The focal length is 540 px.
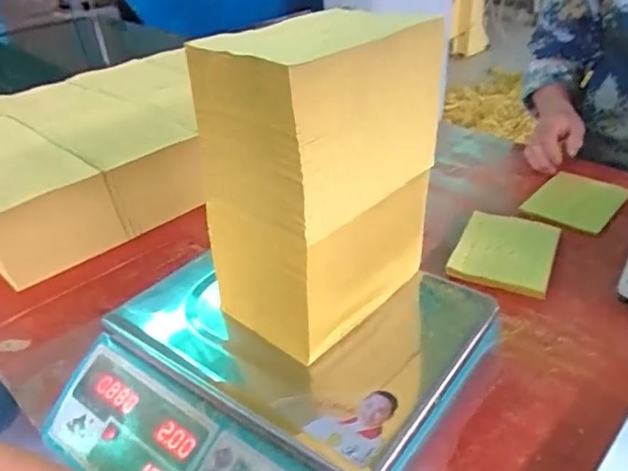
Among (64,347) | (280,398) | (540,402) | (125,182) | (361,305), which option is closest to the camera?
(280,398)

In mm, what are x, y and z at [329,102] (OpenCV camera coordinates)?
(10, -85, 345)

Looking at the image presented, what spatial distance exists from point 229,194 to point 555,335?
0.401m

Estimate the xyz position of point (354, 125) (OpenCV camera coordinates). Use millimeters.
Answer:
(28, -76, 372)

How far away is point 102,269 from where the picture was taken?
74.4 centimetres

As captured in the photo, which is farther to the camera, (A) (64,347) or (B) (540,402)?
(A) (64,347)

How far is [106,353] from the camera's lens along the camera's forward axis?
0.490m

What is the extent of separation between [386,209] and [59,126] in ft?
2.216

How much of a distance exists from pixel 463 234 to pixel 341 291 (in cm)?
35.8

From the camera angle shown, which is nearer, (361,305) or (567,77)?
(361,305)

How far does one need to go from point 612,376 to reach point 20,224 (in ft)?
2.435

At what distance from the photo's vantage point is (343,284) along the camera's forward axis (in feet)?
1.424

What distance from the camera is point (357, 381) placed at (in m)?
0.490

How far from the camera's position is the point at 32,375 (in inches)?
22.72

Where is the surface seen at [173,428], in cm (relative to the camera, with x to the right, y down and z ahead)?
(-11.4, 15.6, 43.2)

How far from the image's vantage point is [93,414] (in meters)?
0.466

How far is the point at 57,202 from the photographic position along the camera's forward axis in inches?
28.52

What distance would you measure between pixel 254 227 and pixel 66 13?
173.2 cm

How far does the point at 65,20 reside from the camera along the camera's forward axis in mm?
1774

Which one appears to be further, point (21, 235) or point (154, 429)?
point (21, 235)

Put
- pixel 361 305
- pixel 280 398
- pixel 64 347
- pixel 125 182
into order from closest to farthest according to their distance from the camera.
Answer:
pixel 280 398, pixel 361 305, pixel 64 347, pixel 125 182

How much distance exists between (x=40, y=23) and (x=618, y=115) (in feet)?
6.005

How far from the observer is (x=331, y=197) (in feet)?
1.266
